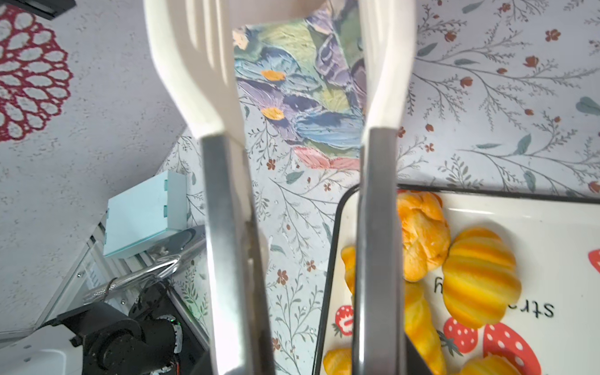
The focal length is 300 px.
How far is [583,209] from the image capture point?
28.6 cm

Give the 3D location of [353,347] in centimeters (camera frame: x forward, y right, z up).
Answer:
(5.9, 1.0, -2.8)

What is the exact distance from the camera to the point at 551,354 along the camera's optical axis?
11.21 inches

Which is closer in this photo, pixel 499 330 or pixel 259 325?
pixel 259 325

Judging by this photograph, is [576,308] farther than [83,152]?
No

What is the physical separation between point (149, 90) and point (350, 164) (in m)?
0.449

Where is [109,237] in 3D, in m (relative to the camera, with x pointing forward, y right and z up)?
(0.565, -0.340, -0.080)

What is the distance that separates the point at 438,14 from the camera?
41.4 cm

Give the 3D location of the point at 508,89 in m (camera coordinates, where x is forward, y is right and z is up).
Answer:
(0.350, 0.259, 0.115)

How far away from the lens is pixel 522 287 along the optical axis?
0.304m

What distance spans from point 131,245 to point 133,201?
0.246ft

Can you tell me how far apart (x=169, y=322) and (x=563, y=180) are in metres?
0.539

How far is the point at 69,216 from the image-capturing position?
2.017 feet

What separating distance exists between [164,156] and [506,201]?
655 mm

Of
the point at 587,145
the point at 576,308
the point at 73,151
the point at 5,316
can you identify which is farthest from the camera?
the point at 5,316

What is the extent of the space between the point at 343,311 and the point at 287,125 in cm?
22.3

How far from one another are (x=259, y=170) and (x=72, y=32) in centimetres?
36.2

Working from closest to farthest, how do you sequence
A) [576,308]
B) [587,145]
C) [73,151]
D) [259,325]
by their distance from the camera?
[259,325] < [576,308] < [587,145] < [73,151]

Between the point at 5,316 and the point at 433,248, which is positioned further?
the point at 5,316

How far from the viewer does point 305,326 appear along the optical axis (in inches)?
15.92

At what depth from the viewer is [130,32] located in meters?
0.530

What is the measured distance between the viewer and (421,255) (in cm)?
31.6

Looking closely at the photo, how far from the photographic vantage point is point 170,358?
0.468 metres
